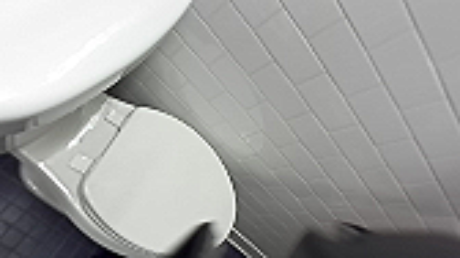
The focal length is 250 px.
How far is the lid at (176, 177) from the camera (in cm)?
68.5
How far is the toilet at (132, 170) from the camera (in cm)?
62.1
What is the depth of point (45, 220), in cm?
83.5
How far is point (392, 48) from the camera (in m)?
0.42
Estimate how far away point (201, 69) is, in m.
0.61
